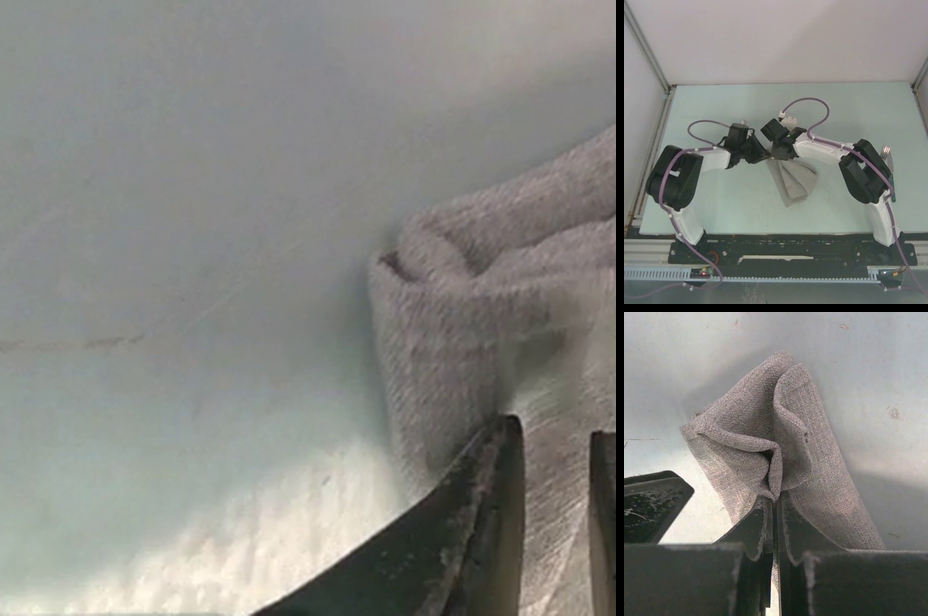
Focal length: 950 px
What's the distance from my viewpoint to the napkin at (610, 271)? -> Close to 5.4 in.
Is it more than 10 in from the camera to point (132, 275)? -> No.
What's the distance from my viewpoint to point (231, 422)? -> Around 5.4 in.
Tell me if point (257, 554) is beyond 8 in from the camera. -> No.
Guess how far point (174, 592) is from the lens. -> Somewhere near 5.6 in.
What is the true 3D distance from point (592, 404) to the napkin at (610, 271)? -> My estimate is 1.0 in.
